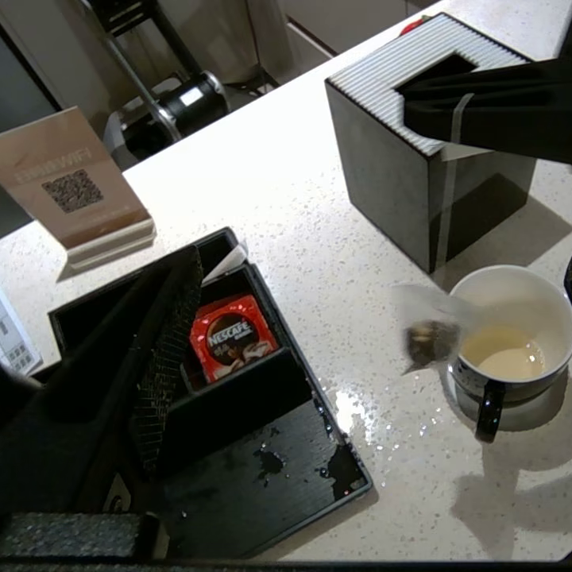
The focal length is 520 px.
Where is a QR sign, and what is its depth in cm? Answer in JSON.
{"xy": [71, 189], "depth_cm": 51.1}
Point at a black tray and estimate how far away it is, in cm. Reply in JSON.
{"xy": [258, 469], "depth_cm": 41.7}
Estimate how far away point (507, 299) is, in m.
0.396
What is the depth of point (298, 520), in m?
0.393
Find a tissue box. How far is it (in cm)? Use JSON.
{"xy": [392, 160], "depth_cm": 41.2}
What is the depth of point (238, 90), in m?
1.659
